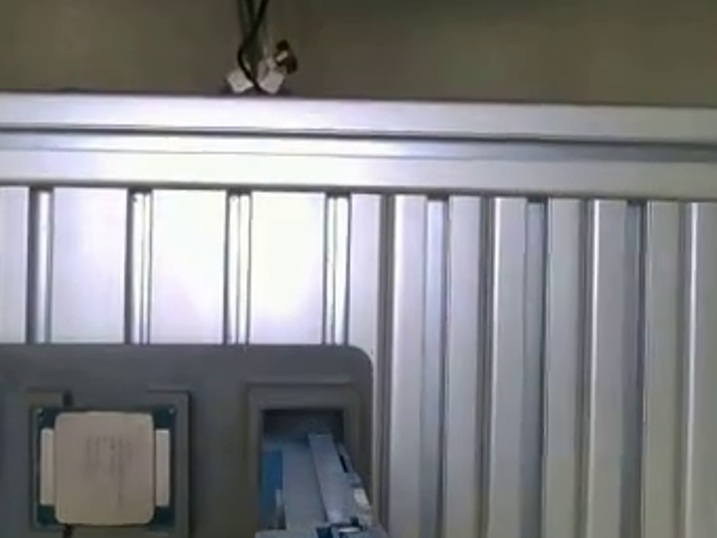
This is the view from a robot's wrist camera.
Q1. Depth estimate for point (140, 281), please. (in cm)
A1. 32.6

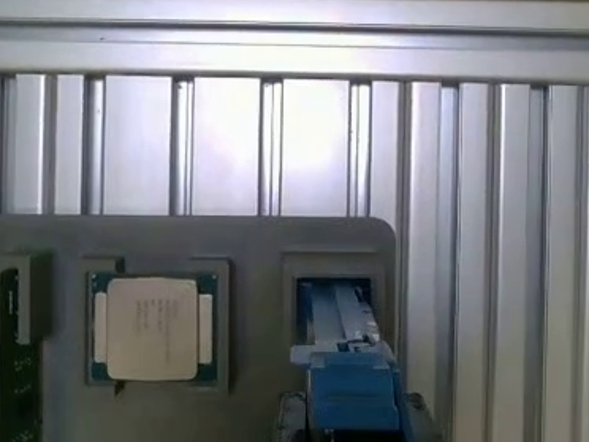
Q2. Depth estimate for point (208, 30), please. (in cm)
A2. 27.6

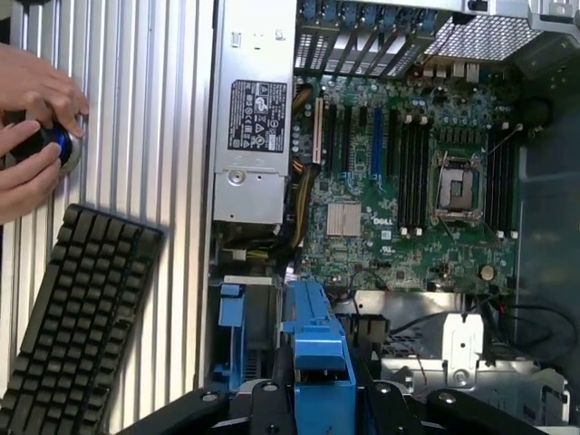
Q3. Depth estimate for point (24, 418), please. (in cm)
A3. 44.6

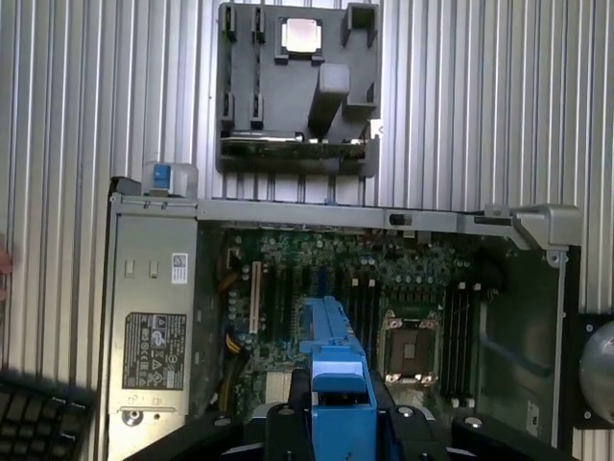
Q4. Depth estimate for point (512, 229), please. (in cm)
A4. 34.9

